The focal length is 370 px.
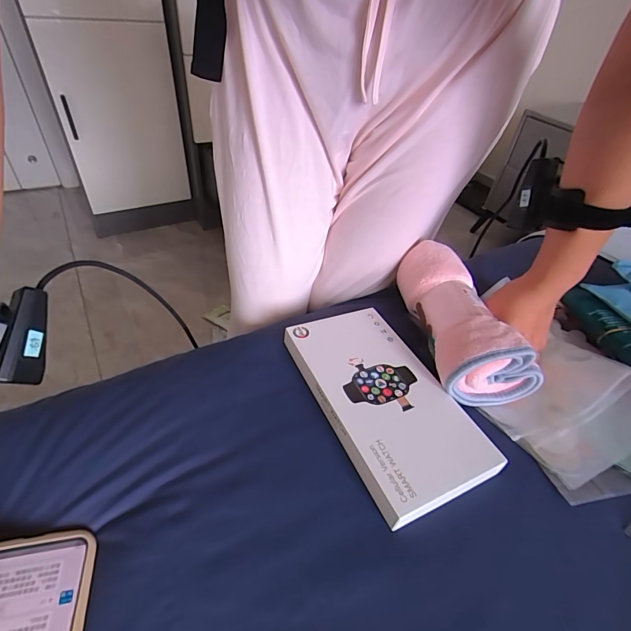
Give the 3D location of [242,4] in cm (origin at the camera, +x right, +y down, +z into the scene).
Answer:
(-6.7, -28.4, 34.1)

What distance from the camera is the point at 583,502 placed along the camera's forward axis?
30.1cm

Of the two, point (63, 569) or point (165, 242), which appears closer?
point (63, 569)

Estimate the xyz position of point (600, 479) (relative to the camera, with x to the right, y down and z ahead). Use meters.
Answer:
(0.246, 0.142, 0.322)

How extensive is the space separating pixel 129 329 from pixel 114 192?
457mm

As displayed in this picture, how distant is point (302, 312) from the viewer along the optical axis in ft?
1.630

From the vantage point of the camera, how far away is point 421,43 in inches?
12.60

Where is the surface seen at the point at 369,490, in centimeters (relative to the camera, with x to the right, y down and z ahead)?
(4.3, 13.9, 29.7)

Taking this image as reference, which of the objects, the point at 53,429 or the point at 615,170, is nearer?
the point at 615,170

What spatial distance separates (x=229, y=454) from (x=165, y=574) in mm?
88

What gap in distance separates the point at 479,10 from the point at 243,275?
1.076 ft

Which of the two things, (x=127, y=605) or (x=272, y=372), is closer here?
(x=127, y=605)

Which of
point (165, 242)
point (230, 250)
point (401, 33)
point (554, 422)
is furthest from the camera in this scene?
point (165, 242)

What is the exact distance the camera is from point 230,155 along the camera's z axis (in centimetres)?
40.7

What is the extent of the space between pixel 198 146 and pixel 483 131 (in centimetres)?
95.4

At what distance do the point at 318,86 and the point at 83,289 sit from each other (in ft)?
3.252

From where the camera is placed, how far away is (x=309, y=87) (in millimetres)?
358

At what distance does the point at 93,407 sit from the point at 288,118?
1.098 feet

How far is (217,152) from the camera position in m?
0.430

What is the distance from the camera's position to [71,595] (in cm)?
23.6

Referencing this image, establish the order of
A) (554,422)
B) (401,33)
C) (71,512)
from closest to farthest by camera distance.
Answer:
(71,512)
(401,33)
(554,422)

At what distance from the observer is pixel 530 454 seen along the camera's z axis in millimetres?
338

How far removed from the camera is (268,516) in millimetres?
277
